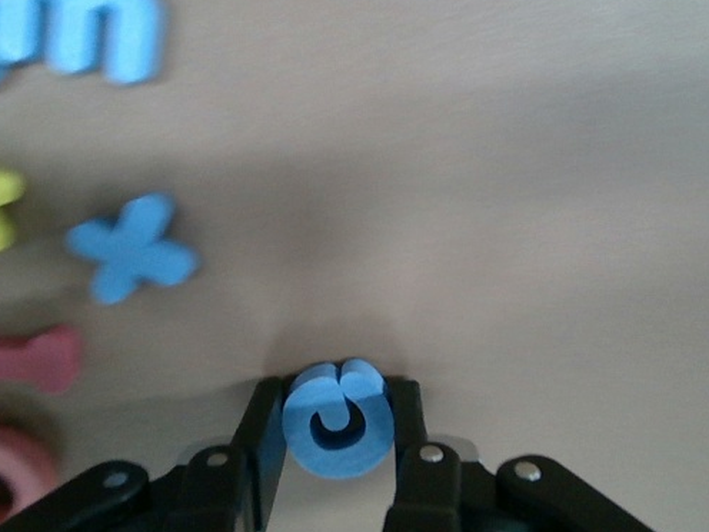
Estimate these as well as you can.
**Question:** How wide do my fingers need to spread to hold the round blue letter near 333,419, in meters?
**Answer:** The round blue letter near 333,419: about 0.029 m.

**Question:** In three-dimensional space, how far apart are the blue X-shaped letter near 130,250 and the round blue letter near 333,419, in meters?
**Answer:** About 0.068 m, straight-line.

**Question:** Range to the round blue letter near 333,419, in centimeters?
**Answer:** 14.2 cm from the camera.

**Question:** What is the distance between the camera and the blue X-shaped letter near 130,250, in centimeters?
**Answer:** Depth: 14.1 cm.

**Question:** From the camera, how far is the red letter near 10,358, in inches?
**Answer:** I'd estimate 5.7 in.

